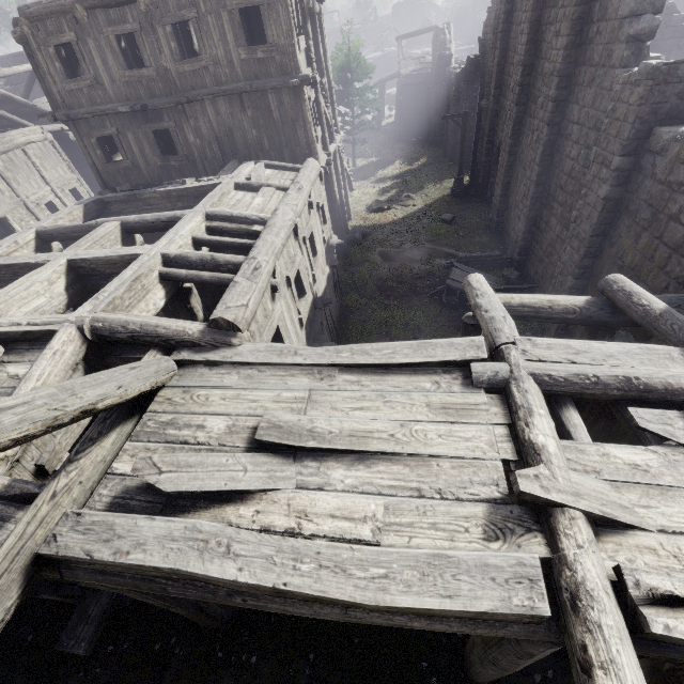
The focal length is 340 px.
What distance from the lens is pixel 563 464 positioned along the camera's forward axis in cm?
312

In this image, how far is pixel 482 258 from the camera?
15797 mm

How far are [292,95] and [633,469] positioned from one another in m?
13.9

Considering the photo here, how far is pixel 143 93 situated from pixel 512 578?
16921 mm

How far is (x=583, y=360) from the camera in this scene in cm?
394

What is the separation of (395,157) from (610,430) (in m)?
31.6

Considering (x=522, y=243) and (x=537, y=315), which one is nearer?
(x=537, y=315)

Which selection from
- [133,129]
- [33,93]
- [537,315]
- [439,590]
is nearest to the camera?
[439,590]

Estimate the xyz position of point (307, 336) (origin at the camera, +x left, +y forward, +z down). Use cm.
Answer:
(90, 888, -15)

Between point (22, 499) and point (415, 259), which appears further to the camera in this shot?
point (415, 259)

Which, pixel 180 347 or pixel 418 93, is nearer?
pixel 180 347

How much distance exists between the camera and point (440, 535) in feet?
9.49

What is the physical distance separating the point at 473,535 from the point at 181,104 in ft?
51.4

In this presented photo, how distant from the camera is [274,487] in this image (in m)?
3.37

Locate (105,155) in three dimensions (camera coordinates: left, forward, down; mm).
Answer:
(9588, 13852, -7553)

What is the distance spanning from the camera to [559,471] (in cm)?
305

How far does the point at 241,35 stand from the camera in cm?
1111

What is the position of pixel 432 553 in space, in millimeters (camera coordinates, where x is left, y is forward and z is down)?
(-719, 2723, 1680)

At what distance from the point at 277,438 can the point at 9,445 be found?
7.33ft

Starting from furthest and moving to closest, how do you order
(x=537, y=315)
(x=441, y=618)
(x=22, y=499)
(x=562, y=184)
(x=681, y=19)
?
1. (x=681, y=19)
2. (x=562, y=184)
3. (x=537, y=315)
4. (x=22, y=499)
5. (x=441, y=618)

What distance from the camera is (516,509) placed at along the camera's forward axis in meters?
2.96

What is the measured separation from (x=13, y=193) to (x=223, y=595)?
2743 cm

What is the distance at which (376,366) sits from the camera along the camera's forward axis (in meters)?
4.39
